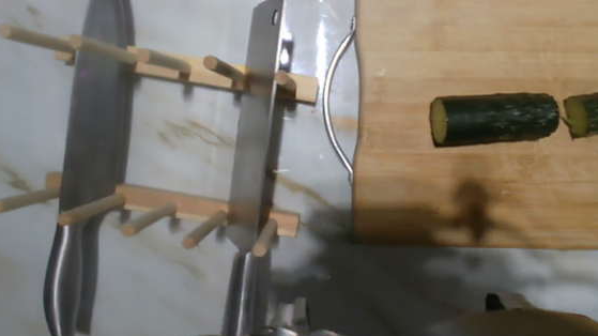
Report the point-to-point distance between the blade at 94,166 and the wooden board at 549,193. [centimetres] -> 36.3
is the cucumber at 479,119 thinner than 5.5 centimeters across -> Yes
